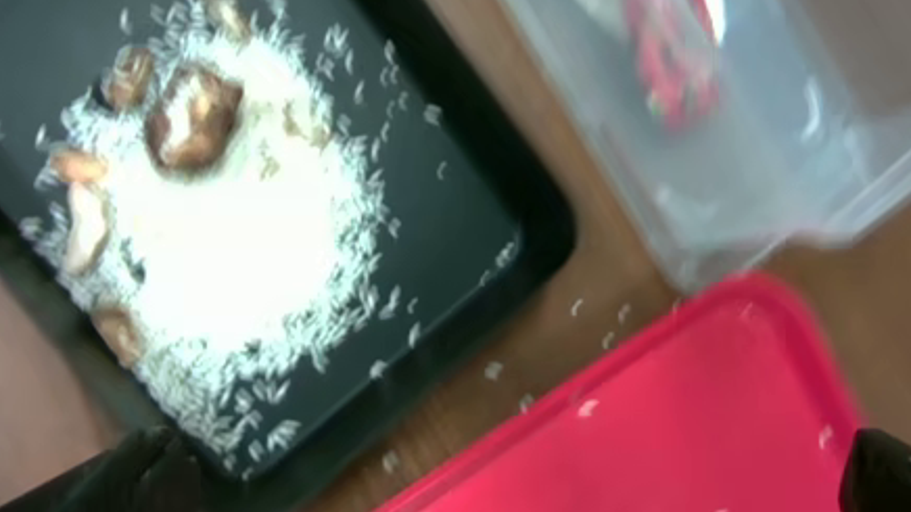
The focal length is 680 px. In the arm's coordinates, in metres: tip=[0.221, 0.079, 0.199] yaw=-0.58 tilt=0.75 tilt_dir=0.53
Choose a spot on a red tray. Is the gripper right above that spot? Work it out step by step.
Red tray: at (650, 492)
Where the gripper would land: (327, 395)
Offset right in the picture ≈ 0.156 m
Offset up in the picture ≈ -0.047 m
Picture right, in the arm's axes = (cos(yaw), sin(yaw)) = (cos(-0.58), sin(-0.58)) = (0.836, -0.548)
Picture up, in the arm's axes = (-sin(yaw), cos(yaw)) = (0.548, 0.836)
Move = offset right × picture right + offset up × picture up = 0.156 × (0.836, -0.548) + (-0.047) × (0.548, 0.836) = (0.105, -0.125) m
New position = tip + move = (0.221, 0.079) + (0.105, -0.125) = (0.326, -0.046) m
Distance to move = √(0.105² + (-0.125)²) = 0.163 m
Lined up (within 0.02 m)? 0.163 ≥ 0.02, so no
